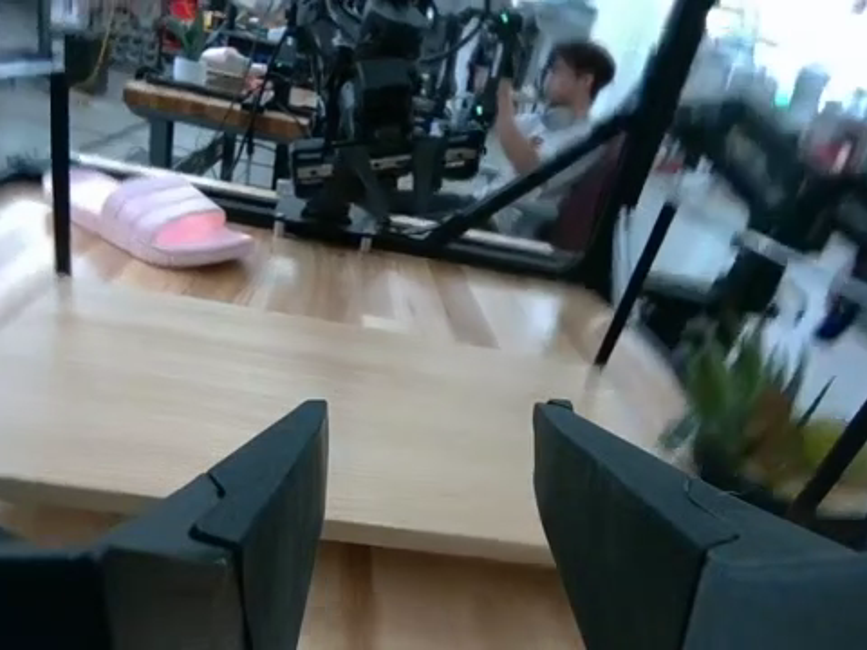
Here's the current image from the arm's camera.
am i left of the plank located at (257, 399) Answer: Nope
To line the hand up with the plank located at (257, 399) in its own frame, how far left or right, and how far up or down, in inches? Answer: The gripper should go 3.2 in left and 3.5 in down.
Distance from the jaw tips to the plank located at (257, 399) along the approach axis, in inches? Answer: 7.5 in or so.
